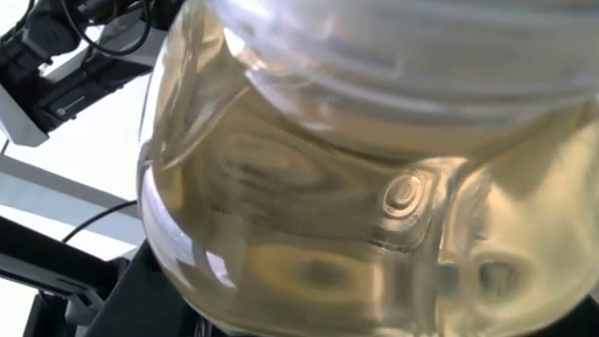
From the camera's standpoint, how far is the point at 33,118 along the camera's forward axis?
545 millimetres

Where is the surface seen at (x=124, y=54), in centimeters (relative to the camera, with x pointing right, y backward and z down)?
(-21.9, -47.1, -14.2)

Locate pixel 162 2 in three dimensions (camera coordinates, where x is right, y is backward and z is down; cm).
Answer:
(-16.9, -46.9, -20.5)

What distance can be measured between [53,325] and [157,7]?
1.342 ft

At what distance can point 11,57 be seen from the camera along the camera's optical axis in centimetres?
49.5

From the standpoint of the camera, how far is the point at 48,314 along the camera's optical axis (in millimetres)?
455

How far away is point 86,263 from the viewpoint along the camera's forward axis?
30.3 cm

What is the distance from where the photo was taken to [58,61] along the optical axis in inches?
21.03

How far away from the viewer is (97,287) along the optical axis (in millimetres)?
305

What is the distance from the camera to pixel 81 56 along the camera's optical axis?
0.524m

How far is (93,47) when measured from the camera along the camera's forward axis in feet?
1.579

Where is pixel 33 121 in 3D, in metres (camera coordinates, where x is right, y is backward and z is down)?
(-0.391, -0.548, -0.070)

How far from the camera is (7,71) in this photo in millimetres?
503
